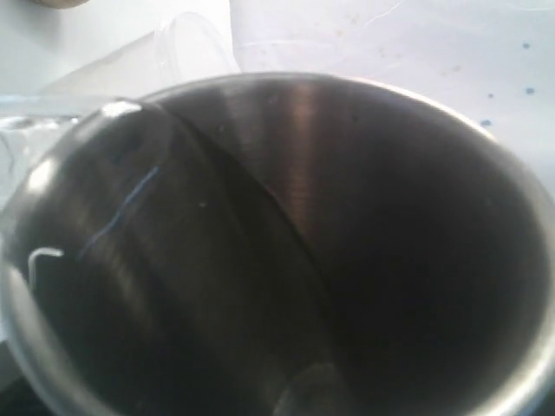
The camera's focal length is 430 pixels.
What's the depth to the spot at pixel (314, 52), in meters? The range from the camera to the spot at pixel (314, 52) is 0.719 m.
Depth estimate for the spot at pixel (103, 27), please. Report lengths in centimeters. The spot at pixel (103, 27) sits 45.5 cm from the camera.
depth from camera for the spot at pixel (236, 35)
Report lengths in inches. The spot at pixel (236, 35) sits 31.0 in from the camera.
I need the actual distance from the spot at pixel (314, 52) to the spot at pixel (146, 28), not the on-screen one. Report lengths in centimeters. A straight line from the spot at pixel (314, 52) to the spot at pixel (146, 28) would be 29.1 cm long.
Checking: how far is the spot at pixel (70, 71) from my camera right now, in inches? Seen from the camera, the spot at pixel (70, 71) lies at a depth of 15.3 in.
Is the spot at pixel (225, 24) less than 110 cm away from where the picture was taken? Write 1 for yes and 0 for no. 1
